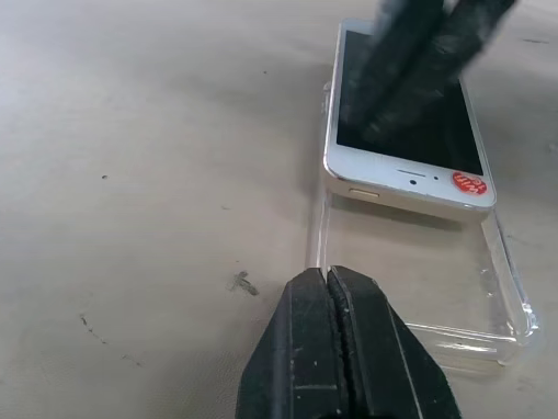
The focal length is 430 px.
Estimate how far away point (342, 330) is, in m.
0.07
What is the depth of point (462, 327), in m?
0.11
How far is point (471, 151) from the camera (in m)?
0.14
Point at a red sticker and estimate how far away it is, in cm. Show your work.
Pixel: (468, 183)
Edges: (452, 179), (487, 188)
Apparent span = sqrt((487 - 452)^2 + (188 - 179)^2) = 36 px
True span: about 1.1 cm
Depth = focal length * true span / apparent span = 430 * 1.1 / 36 = 13.1 cm
